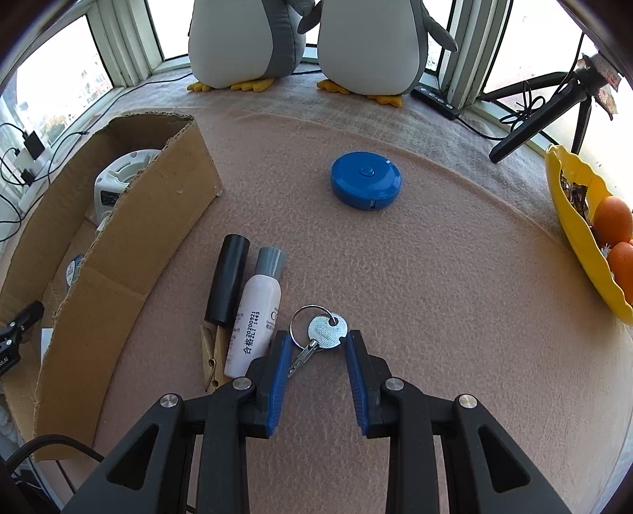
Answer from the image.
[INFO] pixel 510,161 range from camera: 0.194 m
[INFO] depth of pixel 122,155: 0.180 m
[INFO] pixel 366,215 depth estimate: 0.156 m
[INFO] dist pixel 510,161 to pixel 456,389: 0.256 m
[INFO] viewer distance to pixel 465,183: 0.171 m
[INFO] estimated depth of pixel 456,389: 0.113 m
